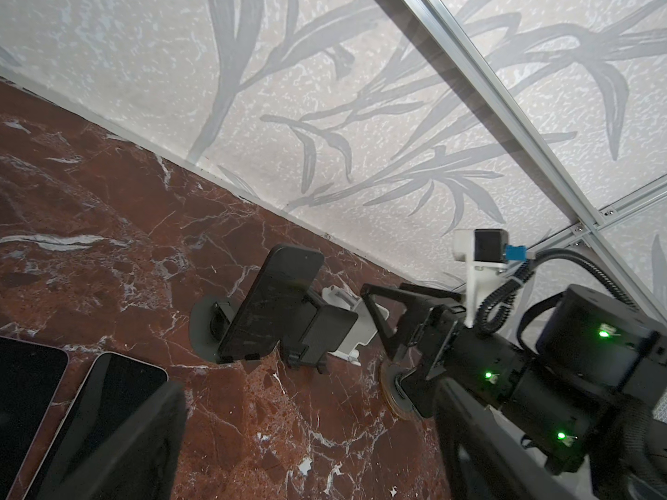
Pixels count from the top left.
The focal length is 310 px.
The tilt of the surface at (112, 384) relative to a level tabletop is 2°.
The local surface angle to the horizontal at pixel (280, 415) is 0°.
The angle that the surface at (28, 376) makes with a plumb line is 87°.
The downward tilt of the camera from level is 34°.
